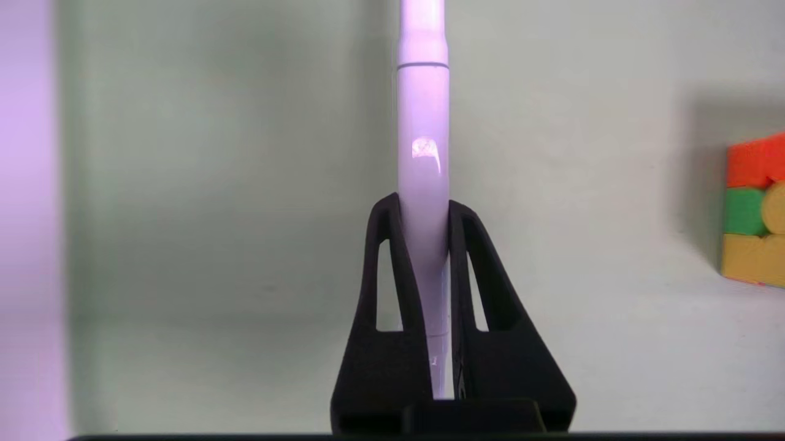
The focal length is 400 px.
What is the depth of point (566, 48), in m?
0.167
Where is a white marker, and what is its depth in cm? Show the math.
Location: (422, 122)
Opposite edges: (400, 199), (448, 198)
Size in pixels = sqrt((448 - 400)**2 + (199 - 198)**2) = 48 px
Real size ~ 1.7 cm
Depth = focal length * real size / size in pixels = 400 * 1.7 / 48 = 14.2 cm
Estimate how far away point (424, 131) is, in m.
0.136
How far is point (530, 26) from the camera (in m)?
0.168
